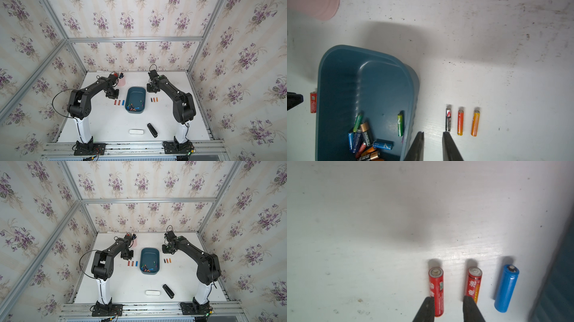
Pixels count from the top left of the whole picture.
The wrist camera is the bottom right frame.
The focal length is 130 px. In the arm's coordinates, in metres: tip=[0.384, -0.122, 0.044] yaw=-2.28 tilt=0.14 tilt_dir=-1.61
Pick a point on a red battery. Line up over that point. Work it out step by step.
Red battery: at (436, 291)
Going straight down, the gripper lands at: (446, 269)
Offset right in the image ≈ -0.011 m
Offset up in the image ≈ -0.011 m
Image right, in the arm's axes = (cos(yaw), sin(yaw)) = (cos(-2.28), sin(-2.28)) = (-0.651, -0.759)
Image up, in the arm's axes = (-sin(yaw), cos(yaw)) = (0.759, -0.651)
Move = offset right × image right + offset up × image up = -0.011 × (-0.651, -0.759) + (-0.011) × (0.759, -0.651) = (-0.001, 0.016) m
Target = tip + move = (0.384, -0.122) + (-0.001, 0.016) = (0.383, -0.106) m
Distance to move = √((-0.001)² + 0.016²) = 0.016 m
Lined up before the move (within 0.02 m)? 0.016 < 0.02, so yes
